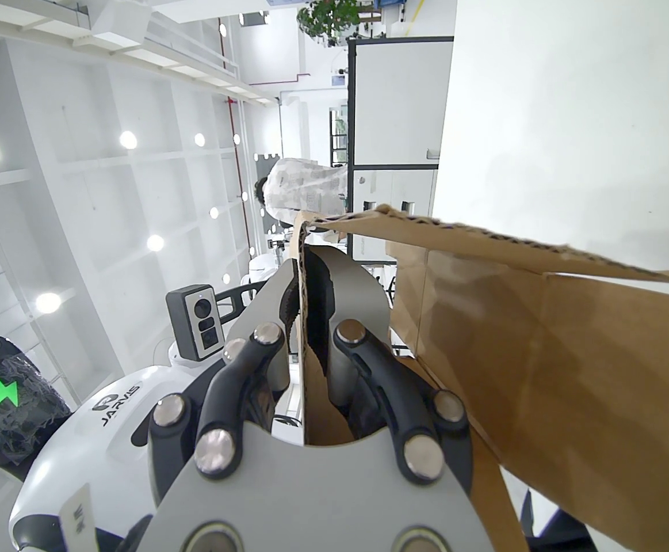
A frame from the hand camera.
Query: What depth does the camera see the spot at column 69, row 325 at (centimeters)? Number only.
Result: 353.1
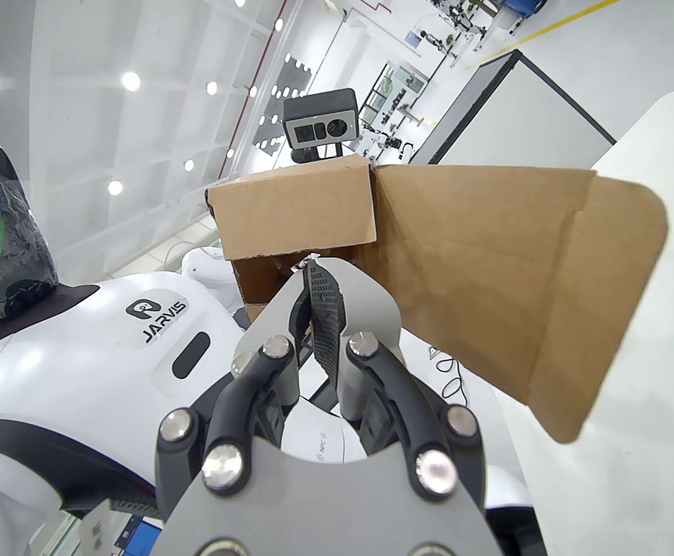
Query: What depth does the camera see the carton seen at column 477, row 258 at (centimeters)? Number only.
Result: 10.5
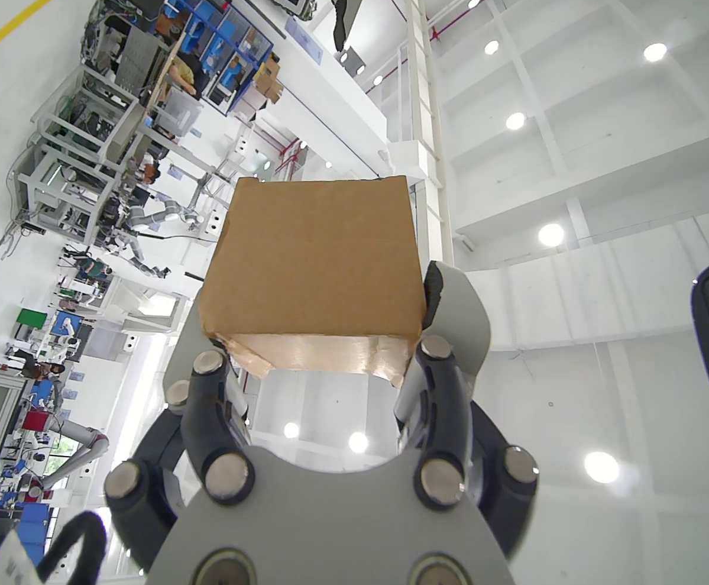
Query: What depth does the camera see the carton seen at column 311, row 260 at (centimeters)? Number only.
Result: 10.9
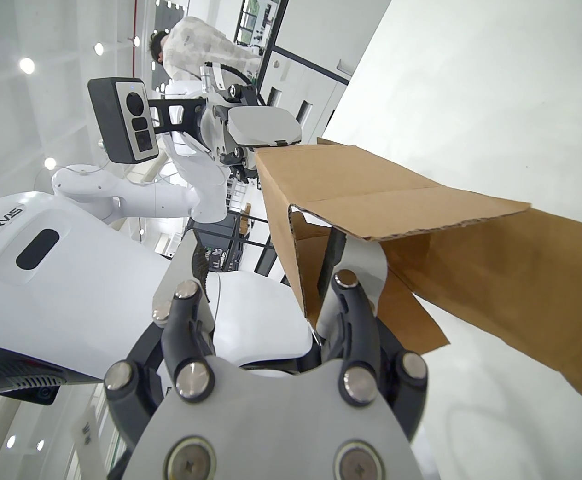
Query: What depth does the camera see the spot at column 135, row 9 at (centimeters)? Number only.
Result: 424.4
